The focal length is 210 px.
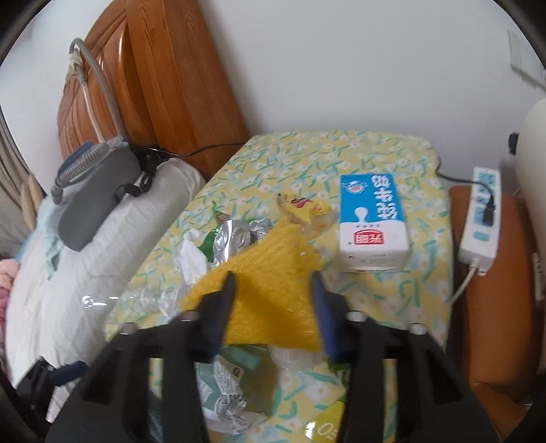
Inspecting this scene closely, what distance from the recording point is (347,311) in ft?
0.27

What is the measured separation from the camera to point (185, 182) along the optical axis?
38.4 cm

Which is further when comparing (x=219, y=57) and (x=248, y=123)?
(x=248, y=123)

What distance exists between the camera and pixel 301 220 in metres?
0.22

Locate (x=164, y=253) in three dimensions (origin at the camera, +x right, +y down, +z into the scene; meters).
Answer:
(-0.161, 0.043, 0.284)

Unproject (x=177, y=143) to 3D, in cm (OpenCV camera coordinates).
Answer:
(-20.0, -17.2, 39.2)

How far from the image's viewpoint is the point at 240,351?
0.14m

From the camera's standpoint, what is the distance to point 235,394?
10.9cm

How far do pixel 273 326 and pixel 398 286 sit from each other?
0.423 ft

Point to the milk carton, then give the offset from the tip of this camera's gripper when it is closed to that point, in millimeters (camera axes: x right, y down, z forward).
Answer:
[372, 221], offset (89, -39, 45)

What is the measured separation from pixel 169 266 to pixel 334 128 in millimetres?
409

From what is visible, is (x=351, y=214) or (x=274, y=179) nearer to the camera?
(x=351, y=214)

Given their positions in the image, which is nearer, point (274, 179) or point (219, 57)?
point (274, 179)

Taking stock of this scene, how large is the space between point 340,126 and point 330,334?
42.9 centimetres

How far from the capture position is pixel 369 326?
6.9cm

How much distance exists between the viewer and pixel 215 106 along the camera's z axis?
15.18 inches

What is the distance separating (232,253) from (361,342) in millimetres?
120

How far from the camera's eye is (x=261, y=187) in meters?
0.32
